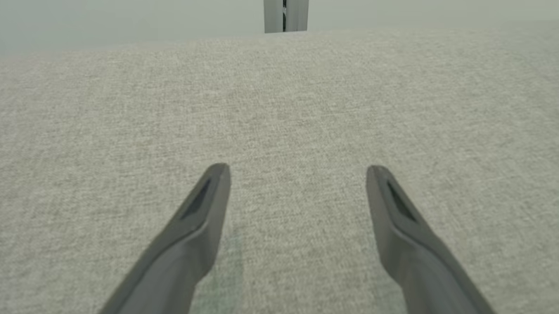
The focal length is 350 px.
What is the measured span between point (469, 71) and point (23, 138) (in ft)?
0.817

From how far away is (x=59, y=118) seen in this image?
171mm

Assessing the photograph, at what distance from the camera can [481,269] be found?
10.5 centimetres

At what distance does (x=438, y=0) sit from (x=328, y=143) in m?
0.609

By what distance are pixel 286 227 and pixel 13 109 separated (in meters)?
0.164

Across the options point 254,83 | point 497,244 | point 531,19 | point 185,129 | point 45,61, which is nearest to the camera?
point 497,244

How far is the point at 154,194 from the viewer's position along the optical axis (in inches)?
5.13

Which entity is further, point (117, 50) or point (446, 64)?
point (117, 50)

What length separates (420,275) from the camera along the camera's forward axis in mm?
67

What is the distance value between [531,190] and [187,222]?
13.1cm

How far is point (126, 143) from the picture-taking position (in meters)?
0.154

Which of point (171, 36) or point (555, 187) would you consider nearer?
point (555, 187)

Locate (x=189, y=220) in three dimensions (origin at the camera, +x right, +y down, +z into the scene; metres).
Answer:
(-0.021, 0.015, 0.082)

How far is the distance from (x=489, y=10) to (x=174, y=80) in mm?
698

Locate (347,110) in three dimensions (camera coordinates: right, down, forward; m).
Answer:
(0.035, -0.024, 0.174)

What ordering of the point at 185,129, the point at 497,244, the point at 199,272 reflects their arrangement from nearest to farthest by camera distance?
the point at 199,272 < the point at 497,244 < the point at 185,129

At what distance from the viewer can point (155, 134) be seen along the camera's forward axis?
0.524 feet

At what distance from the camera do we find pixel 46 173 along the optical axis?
0.458 ft

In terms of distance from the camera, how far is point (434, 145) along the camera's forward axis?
151mm

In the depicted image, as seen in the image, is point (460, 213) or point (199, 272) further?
point (460, 213)

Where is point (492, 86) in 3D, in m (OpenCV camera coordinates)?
(0.125, -0.042, 0.194)

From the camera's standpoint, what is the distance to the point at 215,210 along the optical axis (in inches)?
3.51

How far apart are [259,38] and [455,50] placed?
5.56 inches
